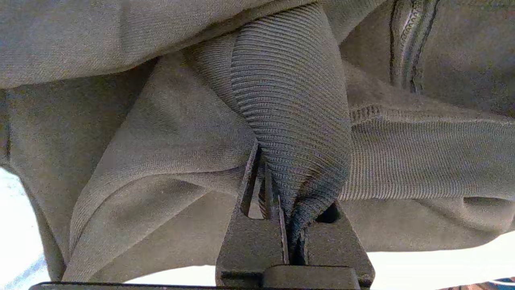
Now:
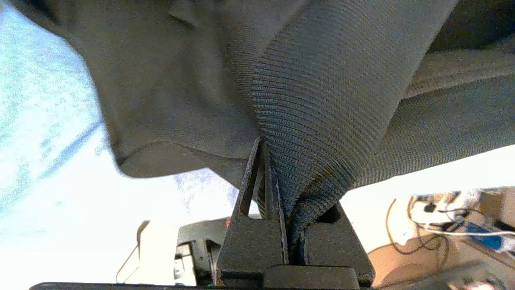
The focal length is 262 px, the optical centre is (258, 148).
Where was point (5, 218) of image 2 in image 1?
out of view
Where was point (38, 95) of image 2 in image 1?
out of view
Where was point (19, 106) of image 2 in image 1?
out of view
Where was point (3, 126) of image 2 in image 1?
out of view
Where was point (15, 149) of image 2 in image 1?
out of view
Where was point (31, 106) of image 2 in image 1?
out of view
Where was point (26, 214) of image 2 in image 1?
out of view
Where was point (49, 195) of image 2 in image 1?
out of view
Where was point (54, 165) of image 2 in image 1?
out of view
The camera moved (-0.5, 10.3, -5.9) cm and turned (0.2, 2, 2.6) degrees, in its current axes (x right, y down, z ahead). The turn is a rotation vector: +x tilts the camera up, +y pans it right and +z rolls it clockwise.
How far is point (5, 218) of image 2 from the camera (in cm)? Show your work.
In image 1: out of view, so can't triangulate
Depth ≈ 23.8 cm
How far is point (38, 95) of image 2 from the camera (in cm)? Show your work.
In image 1: out of view, so can't triangulate
Depth ≈ 21.9 cm
